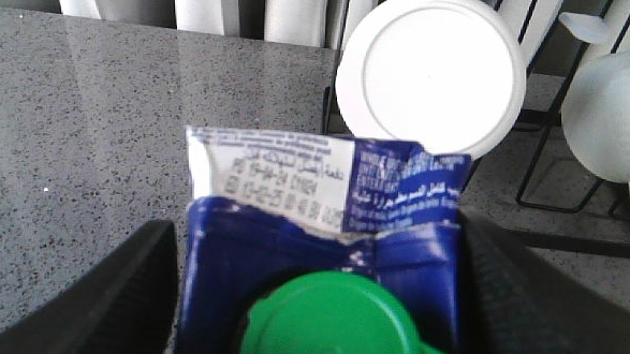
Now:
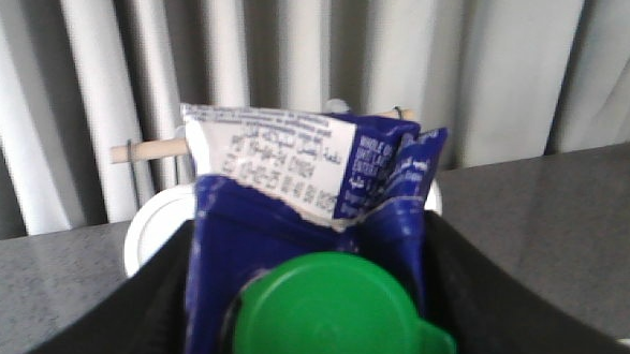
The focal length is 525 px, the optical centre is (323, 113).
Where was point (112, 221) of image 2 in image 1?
[269, 38]
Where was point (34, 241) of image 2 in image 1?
[183, 37]
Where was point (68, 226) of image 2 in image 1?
[221, 30]
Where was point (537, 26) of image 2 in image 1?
out of view
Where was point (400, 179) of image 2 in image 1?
moved
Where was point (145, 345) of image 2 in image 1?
on the gripper
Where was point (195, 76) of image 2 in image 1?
out of view
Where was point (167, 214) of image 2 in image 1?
[409, 24]
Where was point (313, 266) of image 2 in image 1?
moved
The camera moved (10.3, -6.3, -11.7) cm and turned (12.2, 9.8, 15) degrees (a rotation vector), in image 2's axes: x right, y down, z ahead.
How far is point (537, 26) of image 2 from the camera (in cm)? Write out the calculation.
In image 1: out of view, so can't triangulate
Depth ~ 59.6 cm
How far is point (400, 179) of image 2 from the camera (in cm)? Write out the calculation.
In image 1: it moved, so can't triangulate
Depth ~ 10.0 cm
